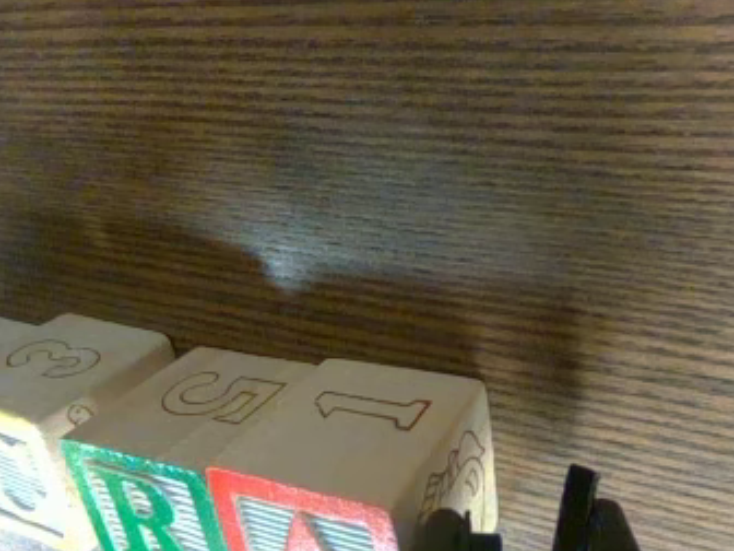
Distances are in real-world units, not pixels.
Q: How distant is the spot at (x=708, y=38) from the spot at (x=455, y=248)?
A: Around 44 mm, point to point.
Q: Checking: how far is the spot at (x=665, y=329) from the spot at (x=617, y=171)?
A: It's about 23 mm.
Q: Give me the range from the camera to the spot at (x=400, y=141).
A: Looks like 101 mm.
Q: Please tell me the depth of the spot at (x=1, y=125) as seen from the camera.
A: Approximately 145 mm.
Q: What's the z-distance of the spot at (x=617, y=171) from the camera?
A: It's 86 mm away.
